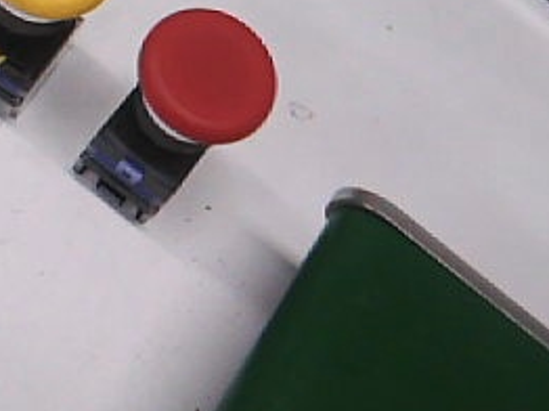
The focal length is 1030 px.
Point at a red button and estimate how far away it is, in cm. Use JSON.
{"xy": [208, 68], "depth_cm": 27.1}
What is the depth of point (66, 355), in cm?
30.0
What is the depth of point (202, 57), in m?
0.27
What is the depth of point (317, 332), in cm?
25.9
